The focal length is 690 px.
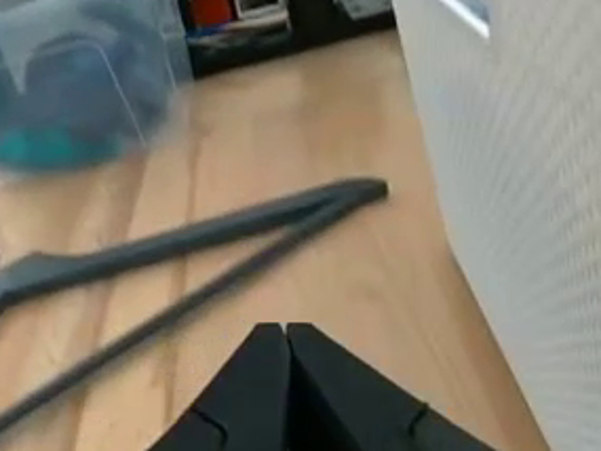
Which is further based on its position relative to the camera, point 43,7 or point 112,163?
point 112,163

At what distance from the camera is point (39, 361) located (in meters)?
0.37

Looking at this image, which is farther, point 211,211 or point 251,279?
point 211,211

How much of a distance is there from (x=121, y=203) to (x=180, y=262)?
11.8 centimetres

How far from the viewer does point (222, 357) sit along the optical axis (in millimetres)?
344

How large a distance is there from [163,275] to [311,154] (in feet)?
0.53

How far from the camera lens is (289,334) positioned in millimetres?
100

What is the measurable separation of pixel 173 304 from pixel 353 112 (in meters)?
0.26

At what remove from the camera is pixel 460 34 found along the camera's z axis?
209mm

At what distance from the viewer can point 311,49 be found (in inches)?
29.19

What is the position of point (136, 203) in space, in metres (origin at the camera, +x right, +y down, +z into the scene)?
(-0.128, -0.017, 0.514)

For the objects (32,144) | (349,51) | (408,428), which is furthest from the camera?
(349,51)

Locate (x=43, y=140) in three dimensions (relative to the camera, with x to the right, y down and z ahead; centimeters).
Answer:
(-23.0, -7.6, 58.6)

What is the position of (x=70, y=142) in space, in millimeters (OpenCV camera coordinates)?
(-206, -74, 589)

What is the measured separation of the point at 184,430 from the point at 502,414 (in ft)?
0.79

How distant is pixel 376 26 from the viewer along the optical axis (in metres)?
0.73

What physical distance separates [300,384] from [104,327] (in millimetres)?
322

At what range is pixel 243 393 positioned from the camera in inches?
3.06

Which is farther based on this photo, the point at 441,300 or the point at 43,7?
the point at 43,7

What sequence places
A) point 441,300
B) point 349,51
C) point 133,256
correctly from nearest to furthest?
point 441,300, point 133,256, point 349,51

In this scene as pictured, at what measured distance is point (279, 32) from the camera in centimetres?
75.5

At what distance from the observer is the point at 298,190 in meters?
0.48
